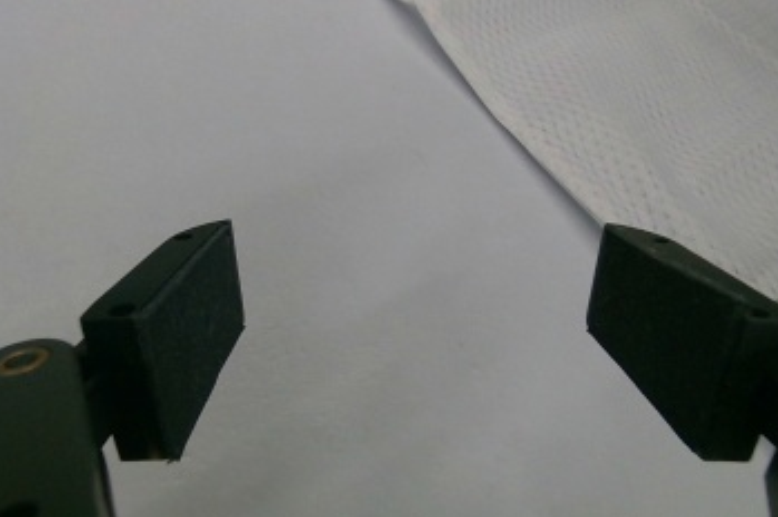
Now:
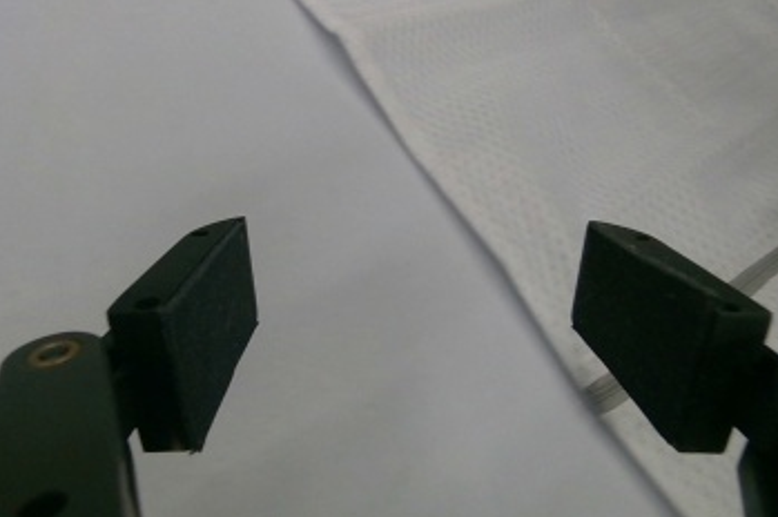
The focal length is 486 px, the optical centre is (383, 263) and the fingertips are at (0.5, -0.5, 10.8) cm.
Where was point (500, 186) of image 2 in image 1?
[591, 147]
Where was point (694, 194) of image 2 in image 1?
out of view
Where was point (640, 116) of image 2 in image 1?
[732, 80]
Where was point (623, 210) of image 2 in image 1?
[722, 172]
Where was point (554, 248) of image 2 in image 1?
[656, 208]
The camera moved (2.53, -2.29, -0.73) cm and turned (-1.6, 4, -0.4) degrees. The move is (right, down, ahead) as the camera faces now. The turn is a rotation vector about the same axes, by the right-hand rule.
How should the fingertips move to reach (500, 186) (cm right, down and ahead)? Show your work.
In image 1: (591, 147)
Lens distortion: small
With the camera's turn undone = (591, 147) rotated by (1.6, -4, 0.4) degrees = (554, 137)
Parallax in x = 554 − 500 = 54 px
Pixels from centre = 554 − 383 = 171 px
Depth = (focal length × move right − pixels from centre × move ahead) / parallax = (486 × 2.53 − 171 × (-0.73)) / 54 = (1229.58 − (-124.83)) / 54 = 1354.41 / 54 = 25.1 cm
Right of the camera = (x − centre x) × depth / focal length = (500 − 383) × 25.1 / 486 = 6.0 cm
Down from the camera = (y − centre y) × depth / focal length = (186 − 263) × 25.1 / 486 = -4.0 cm
From the fingertips = (right, down, depth) − fingertips = (6.0, -4.0, 25.1) − (0.5, -0.5, 10.8) = (5.5, -3.5, 14.3) cm
Between the fingers? no
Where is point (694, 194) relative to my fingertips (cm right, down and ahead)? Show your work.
In image 1: out of view, so can't triangulate
Depth ≈ 26.9 cm
Right of the camera ≈ 17.4 cm
Down from the camera ≈ -3.8 cm
From the fingertips = (right, down, depth) − fingertips = (17.4, -3.8, 26.9) − (0.5, -0.5, 10.8) = (16.9, -3.3, 16.1) cm
Between the fingers? no
